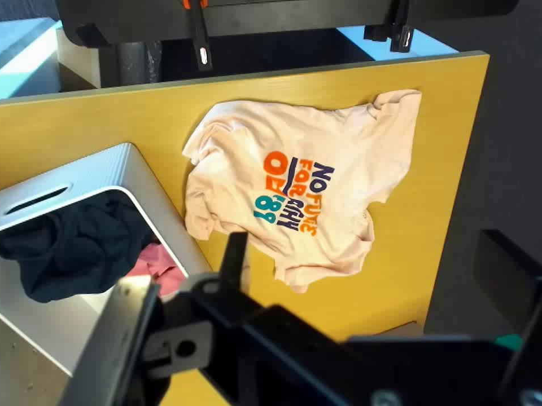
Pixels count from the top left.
The distance between the lens and pixel (x=309, y=79) is 691 mm.
Comparing pixel (x=381, y=297) with pixel (x=407, y=145), the object at greater depth is pixel (x=381, y=297).
Of pixel (x=10, y=218) and pixel (x=288, y=112), the more remote from the camera is pixel (x=288, y=112).
Pixel (x=70, y=53) and pixel (x=64, y=132) differ in depth, and the closer of them is pixel (x=64, y=132).
